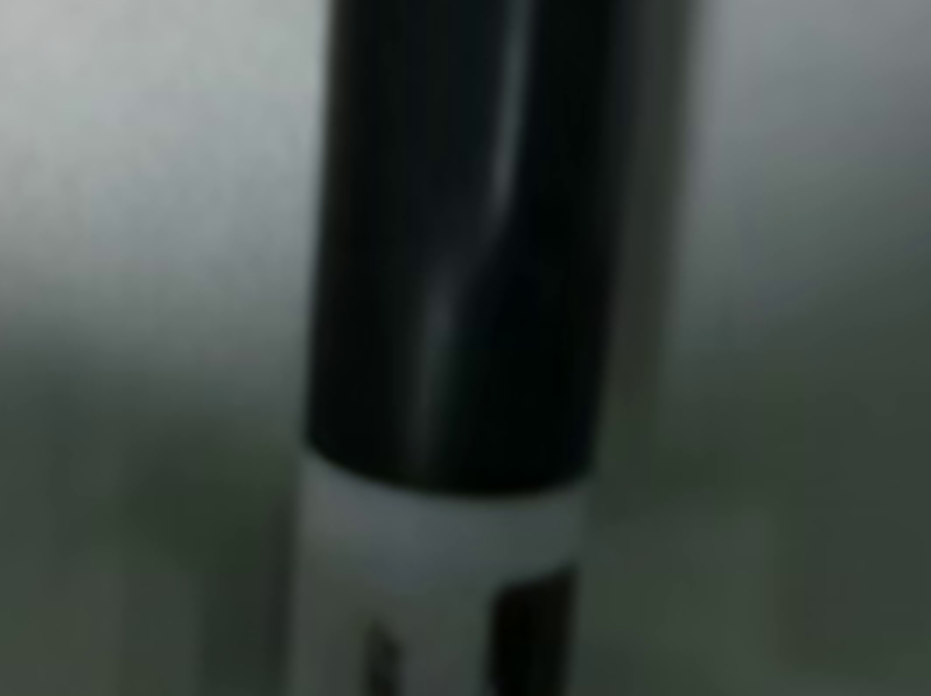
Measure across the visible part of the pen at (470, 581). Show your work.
True span: about 1.4 cm
Opposite edges: (294, 571), (570, 588)
Apparent span = sqrt((570 - 294)^2 + (588 - 571)^2) = 277 px
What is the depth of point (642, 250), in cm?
10.8
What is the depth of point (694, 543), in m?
0.12
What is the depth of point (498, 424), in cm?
9.7
